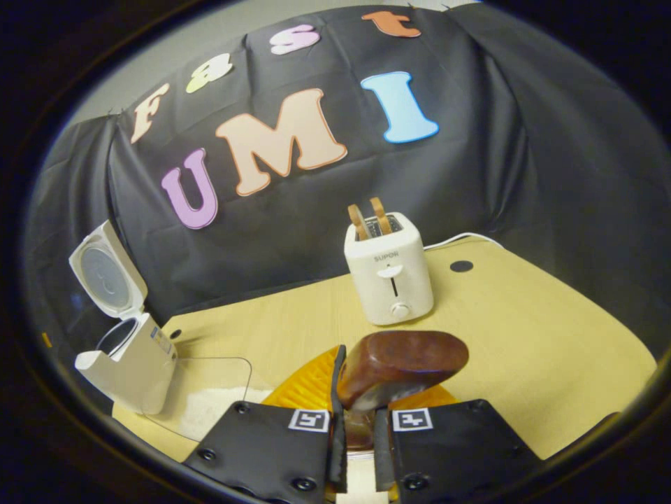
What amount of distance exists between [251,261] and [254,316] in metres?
0.249

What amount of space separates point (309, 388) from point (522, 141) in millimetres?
906

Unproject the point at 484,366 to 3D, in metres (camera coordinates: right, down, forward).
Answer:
(0.193, 0.173, 0.212)

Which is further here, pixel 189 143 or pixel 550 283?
pixel 189 143

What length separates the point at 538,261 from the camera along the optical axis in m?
0.560

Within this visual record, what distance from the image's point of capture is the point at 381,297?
346 millimetres

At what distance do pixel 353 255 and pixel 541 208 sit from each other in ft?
2.357

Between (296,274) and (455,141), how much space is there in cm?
70.6

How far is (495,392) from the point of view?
165 mm

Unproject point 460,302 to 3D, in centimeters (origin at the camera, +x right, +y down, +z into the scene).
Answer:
(22.8, 10.4, 35.8)

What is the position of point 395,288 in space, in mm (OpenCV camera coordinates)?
(92, 63, 335)

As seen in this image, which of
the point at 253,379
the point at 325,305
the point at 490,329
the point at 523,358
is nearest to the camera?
the point at 523,358

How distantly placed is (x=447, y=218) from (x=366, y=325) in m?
0.438

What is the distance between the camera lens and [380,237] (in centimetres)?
34.9

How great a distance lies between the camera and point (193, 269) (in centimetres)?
74.7

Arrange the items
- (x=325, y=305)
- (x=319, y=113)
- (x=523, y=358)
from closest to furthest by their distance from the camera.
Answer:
(x=523, y=358), (x=325, y=305), (x=319, y=113)

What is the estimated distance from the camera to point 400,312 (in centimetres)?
34.3

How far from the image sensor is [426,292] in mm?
342

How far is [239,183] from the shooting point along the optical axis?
0.651m

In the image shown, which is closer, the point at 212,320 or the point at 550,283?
the point at 550,283

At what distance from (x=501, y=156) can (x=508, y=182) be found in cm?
10.0

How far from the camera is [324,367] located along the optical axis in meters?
0.108

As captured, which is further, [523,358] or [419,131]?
[419,131]
